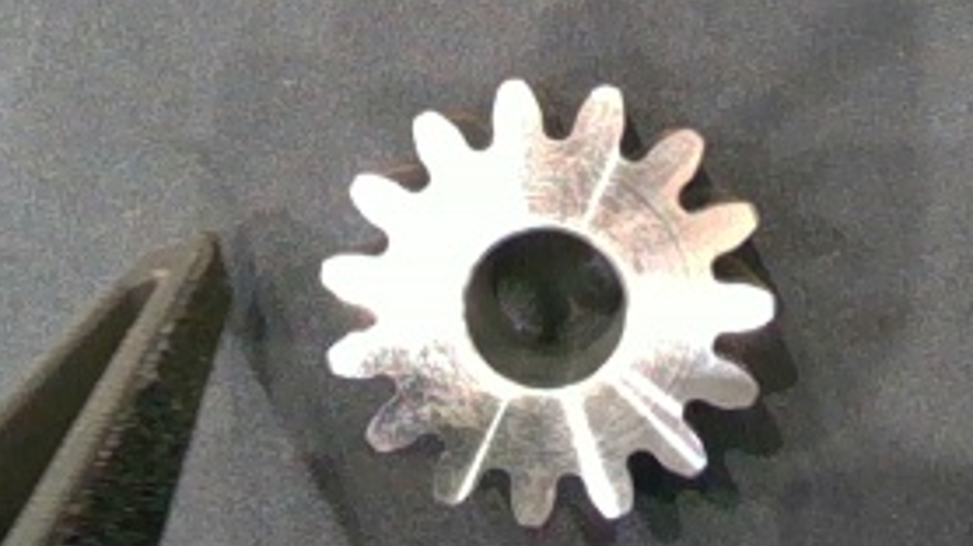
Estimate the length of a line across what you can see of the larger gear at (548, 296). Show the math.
Physical size: about 3.7 cm
Endpoints: (531, 90), (563, 474)
Size in the image = sqrt((563 - 531)^2 + (474 - 90)^2) = 385 px
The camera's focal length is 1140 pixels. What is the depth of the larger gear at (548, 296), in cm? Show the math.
Depth = focal length * physical size / size in the image = 1140 * 3.7 / 385 = 11.0 cm
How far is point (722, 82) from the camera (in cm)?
12.6
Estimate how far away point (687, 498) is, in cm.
13.5
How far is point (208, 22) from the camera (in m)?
0.127
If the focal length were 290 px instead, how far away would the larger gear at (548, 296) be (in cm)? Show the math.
Depth = focal length * physical size / size in the image = 290 * 3.7 / 385 = 2.8 cm
